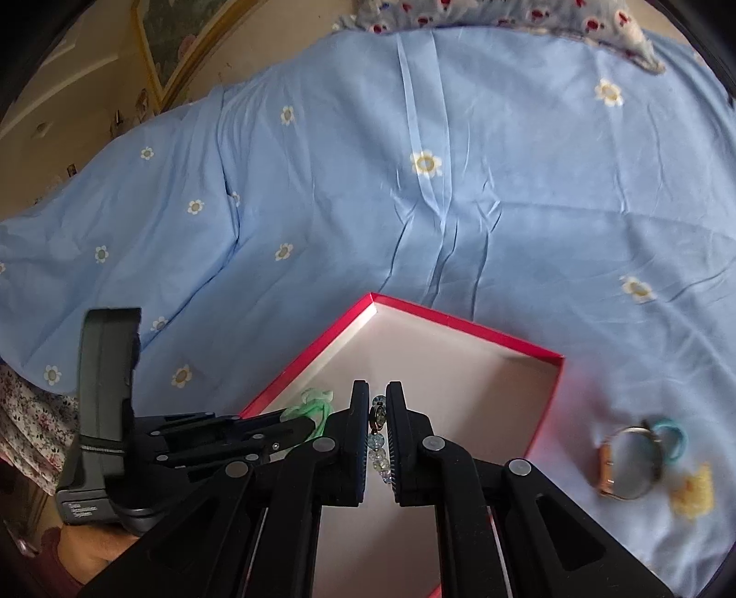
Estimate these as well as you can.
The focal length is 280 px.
closer to camera: the shallow red box at 543,400 or the spot at pixel 582,293?
(A) the spot at pixel 582,293
(B) the shallow red box at 543,400
(B)
So how far is the spot at pixel 582,293 from the shallow red box at 543,400?
(A) 0.03 meters
(B) 0.06 meters
(C) 0.13 meters
(C)
From the camera, how far is the spot at pixel 235,409?
(A) 0.28 meters
(B) 0.13 meters
(C) 0.59 meters
(D) 0.06 meters
(A)
